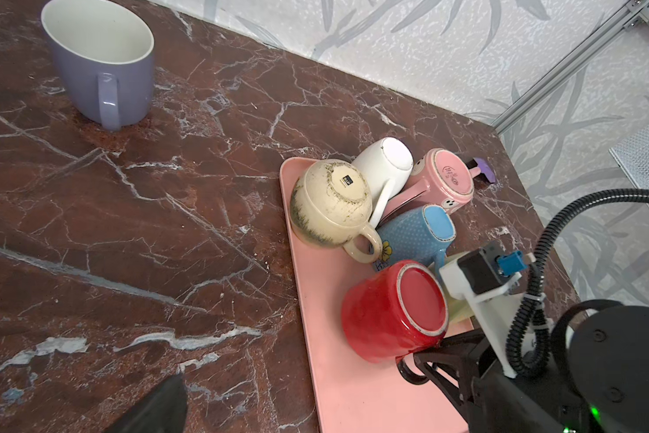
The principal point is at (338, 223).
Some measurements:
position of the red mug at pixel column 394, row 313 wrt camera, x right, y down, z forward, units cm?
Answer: (5.3, 7.9, 28.4)
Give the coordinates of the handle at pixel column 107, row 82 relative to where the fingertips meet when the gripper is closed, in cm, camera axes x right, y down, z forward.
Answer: (-21.8, -17.7, 18.5)
